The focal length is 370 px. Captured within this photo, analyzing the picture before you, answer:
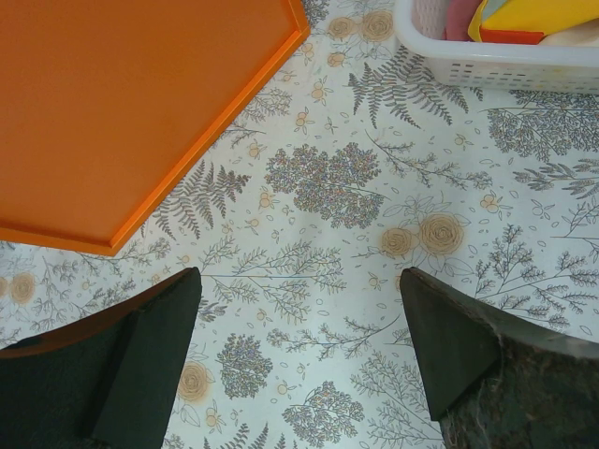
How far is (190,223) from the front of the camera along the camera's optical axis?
16.06 inches

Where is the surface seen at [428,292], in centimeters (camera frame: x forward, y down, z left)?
(11.9, 2.1, -4.1)

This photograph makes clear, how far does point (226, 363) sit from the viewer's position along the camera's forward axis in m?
0.37

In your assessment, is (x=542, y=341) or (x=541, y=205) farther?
(x=541, y=205)

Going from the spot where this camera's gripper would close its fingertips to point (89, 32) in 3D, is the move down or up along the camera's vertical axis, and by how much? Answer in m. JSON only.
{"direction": "up", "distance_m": 0.155}

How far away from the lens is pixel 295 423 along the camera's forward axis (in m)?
0.34

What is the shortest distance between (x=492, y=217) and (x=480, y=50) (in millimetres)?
146

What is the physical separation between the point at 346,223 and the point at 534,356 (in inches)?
11.82

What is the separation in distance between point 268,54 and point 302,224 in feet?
0.63

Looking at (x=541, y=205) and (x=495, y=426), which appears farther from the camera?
(x=541, y=205)

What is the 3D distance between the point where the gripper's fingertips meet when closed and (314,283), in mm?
214

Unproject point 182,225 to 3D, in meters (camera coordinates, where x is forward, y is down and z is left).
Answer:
(0.410, -0.003, 0.135)

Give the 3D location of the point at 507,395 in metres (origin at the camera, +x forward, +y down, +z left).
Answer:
(0.073, 0.034, -0.041)

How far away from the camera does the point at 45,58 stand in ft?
0.80

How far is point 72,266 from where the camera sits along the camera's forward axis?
0.44 metres

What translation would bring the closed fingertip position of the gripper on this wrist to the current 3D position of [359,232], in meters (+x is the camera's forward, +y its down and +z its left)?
(0.209, -0.015, -0.056)

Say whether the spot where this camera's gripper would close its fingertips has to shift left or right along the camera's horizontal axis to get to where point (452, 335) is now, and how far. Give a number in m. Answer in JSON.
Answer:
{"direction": "right", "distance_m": 0.042}

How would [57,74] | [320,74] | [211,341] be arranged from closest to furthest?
[57,74], [211,341], [320,74]

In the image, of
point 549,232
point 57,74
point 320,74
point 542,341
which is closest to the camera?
point 542,341

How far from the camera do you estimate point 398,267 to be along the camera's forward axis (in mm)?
343

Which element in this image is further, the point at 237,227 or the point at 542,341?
the point at 237,227

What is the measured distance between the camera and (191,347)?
0.38 metres

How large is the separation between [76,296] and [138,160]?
191 millimetres

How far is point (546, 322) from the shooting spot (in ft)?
1.00

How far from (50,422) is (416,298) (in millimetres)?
109

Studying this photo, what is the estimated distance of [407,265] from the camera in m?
0.34

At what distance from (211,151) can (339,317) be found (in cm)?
23.4
